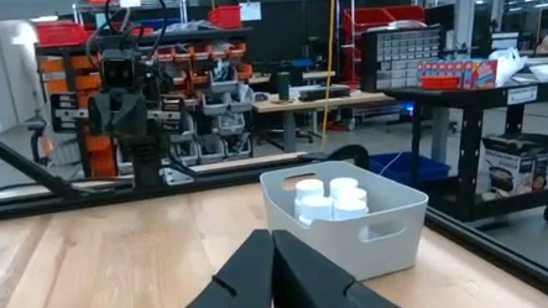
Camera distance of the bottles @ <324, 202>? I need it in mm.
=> About 494 millimeters
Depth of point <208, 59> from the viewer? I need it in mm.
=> About 2961 millimeters
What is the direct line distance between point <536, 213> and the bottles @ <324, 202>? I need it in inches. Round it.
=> About 114 inches
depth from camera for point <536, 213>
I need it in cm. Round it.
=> About 283 centimeters
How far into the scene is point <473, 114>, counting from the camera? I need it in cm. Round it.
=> About 234 centimeters
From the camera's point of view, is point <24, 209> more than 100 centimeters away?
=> No
